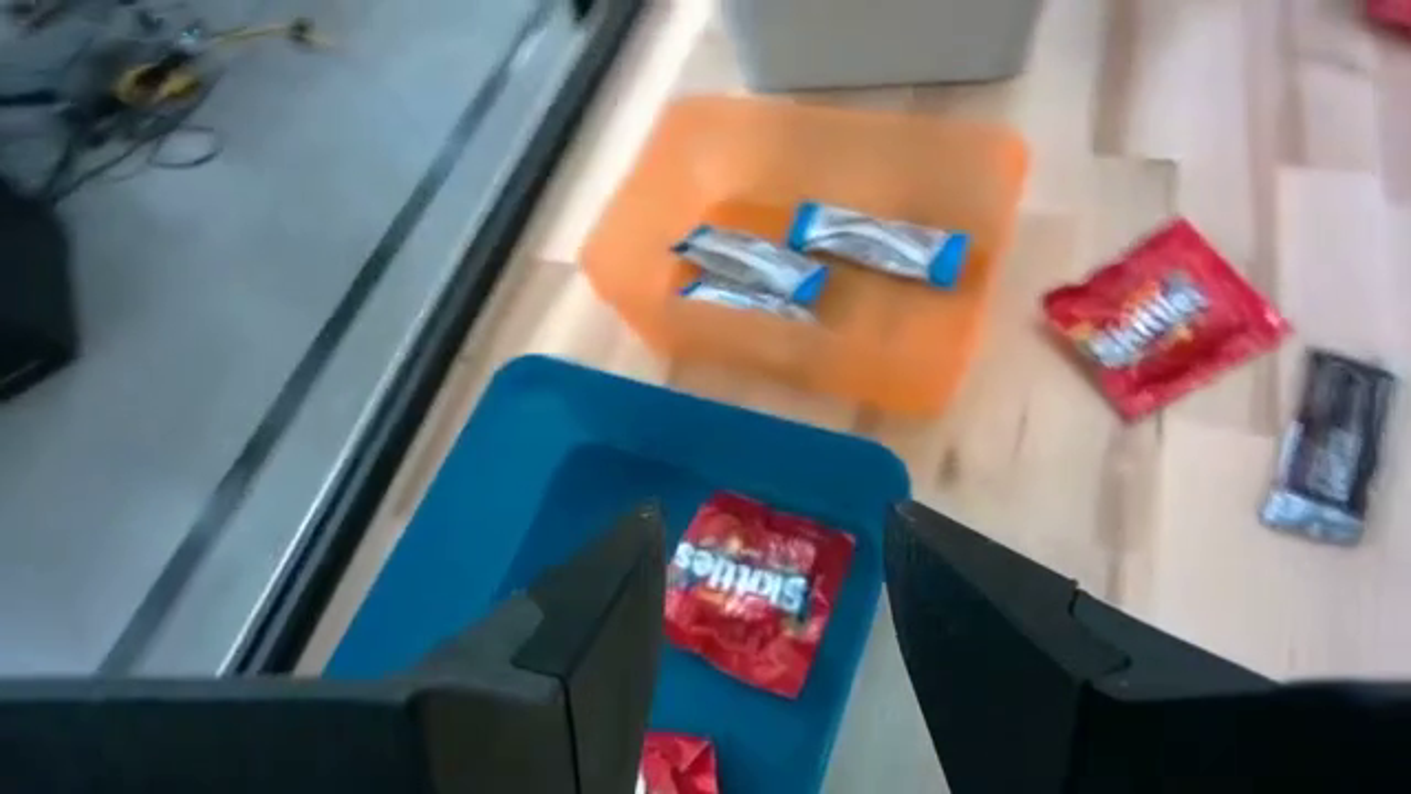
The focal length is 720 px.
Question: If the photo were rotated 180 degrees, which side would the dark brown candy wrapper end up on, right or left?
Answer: left

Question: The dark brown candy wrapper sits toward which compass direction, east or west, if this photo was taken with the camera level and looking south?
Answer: west

